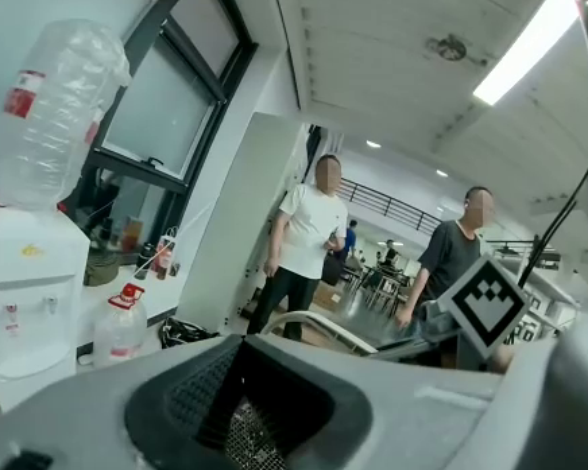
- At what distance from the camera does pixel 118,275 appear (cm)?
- Estimated at 95.8 centimetres.
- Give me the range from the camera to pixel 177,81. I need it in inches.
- Looks like 39.9 inches.
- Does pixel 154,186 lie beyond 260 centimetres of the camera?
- No
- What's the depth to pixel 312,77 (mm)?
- The camera is 2242 millimetres from pixel 312,77.
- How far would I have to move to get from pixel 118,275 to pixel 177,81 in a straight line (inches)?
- 53.7 inches
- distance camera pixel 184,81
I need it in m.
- That's 1.068 metres.
